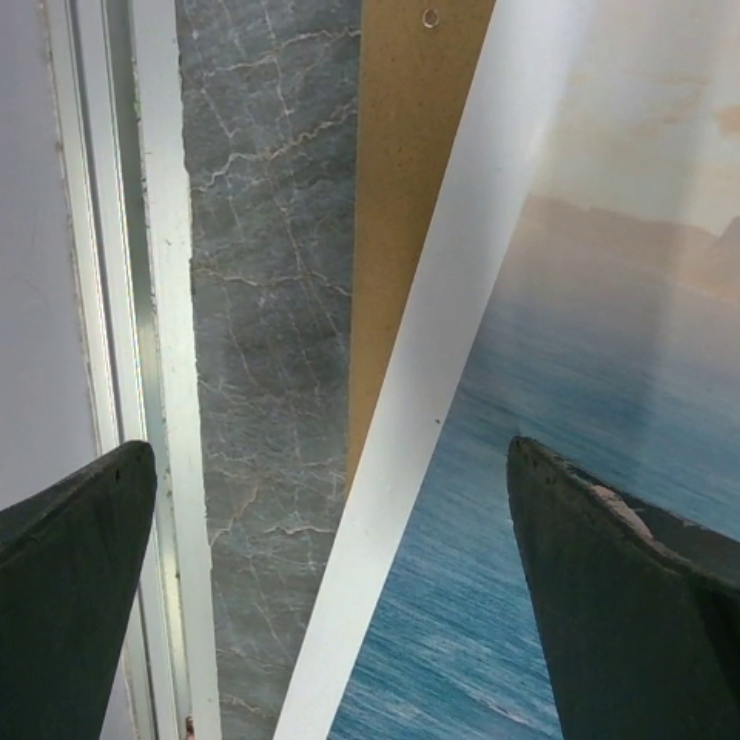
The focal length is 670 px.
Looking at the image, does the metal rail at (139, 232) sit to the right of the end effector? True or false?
False.
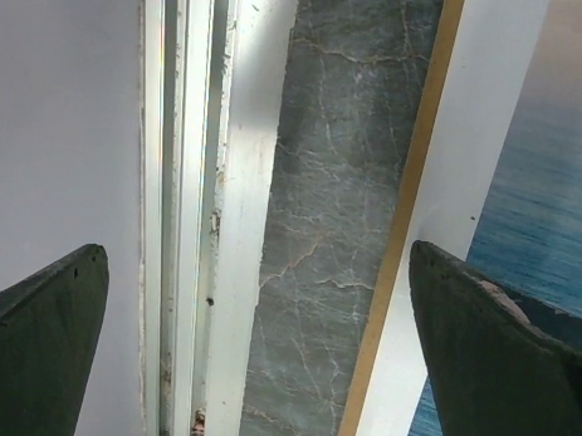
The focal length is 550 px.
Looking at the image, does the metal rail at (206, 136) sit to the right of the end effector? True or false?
False.
